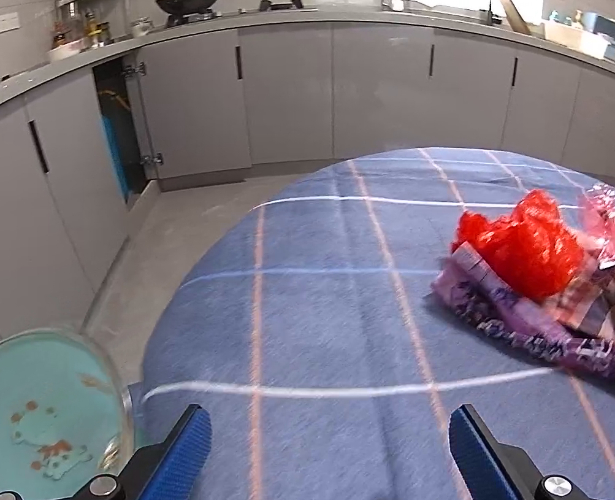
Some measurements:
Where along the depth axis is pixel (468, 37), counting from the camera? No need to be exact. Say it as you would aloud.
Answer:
One hundred thirty-eight centimetres.
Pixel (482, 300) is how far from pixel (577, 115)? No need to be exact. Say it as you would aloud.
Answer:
Two hundred four centimetres.
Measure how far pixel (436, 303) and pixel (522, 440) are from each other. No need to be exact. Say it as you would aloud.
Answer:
Ten centimetres.
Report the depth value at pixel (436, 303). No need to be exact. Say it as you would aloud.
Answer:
Twenty-three centimetres.
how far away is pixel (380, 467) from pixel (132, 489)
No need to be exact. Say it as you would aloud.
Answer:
Eleven centimetres.
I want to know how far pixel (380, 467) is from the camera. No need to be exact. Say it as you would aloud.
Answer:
Fourteen centimetres.
